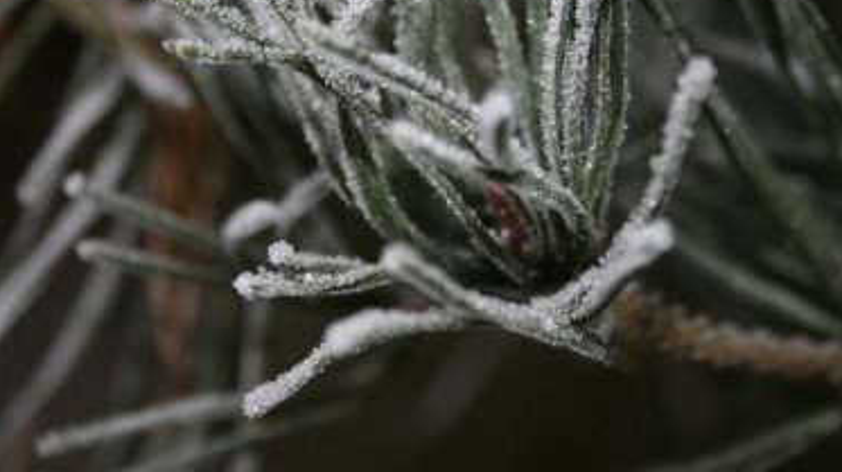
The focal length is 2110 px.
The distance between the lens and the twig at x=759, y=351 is 28.4 centimeters.
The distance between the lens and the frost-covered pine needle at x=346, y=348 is 22.2 centimeters.
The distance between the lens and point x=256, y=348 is 35.0 centimeters.
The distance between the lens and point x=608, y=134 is 24.5 centimeters.
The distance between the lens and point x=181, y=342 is 38.2 centimeters.
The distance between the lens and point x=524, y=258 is 26.4 centimeters.
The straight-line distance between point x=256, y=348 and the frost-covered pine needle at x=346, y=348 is 13.1 centimeters.
